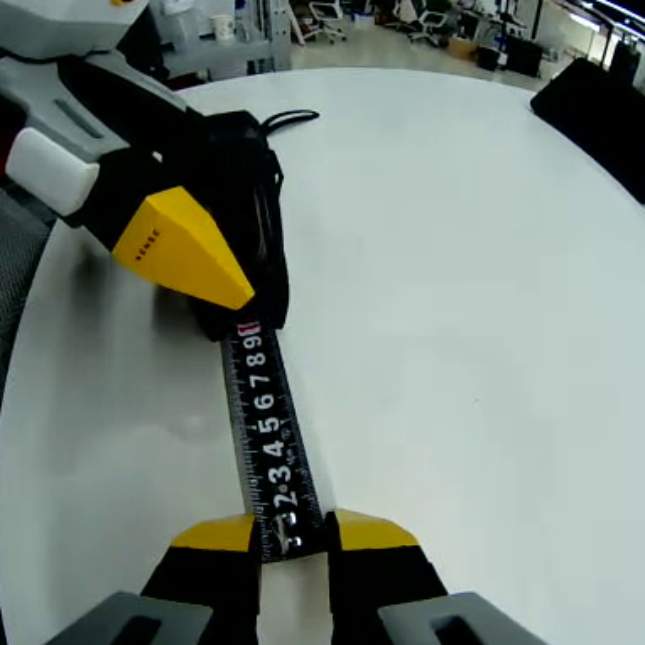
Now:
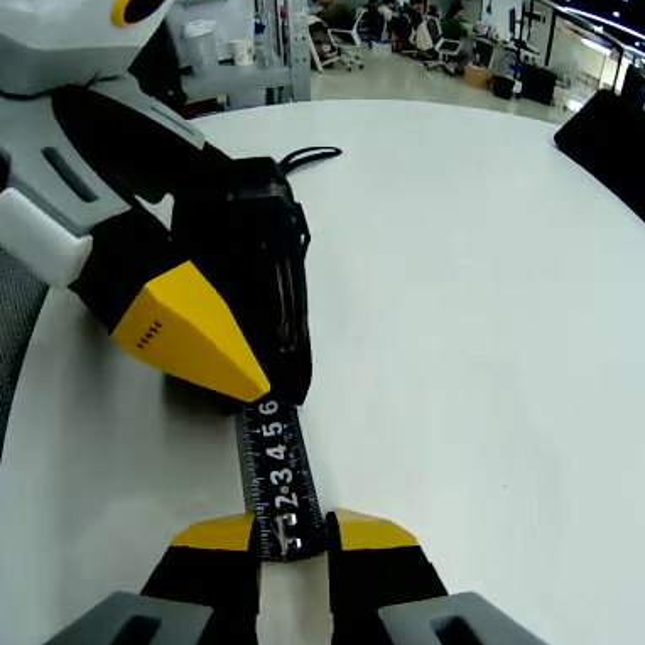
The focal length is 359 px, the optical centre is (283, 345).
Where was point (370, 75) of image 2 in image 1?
[353, 47]
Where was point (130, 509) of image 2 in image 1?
[126, 445]
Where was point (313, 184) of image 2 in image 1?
[291, 146]
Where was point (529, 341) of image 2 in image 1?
[502, 284]
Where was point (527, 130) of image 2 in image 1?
[505, 97]
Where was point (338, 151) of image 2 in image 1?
[316, 114]
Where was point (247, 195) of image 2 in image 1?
[227, 137]
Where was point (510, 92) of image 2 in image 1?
[495, 63]
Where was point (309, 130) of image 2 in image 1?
[289, 97]
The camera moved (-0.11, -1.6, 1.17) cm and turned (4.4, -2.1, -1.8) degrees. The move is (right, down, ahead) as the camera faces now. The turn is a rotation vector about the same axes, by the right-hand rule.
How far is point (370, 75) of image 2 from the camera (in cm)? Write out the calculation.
In image 1: (353, 47)
Lens distortion: too large to triangulate
Estimated depth ≈ 279.3 cm
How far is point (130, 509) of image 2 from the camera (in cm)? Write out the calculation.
In image 1: (126, 445)
Lens distortion: too large to triangulate
Estimated depth ≈ 13.0 cm
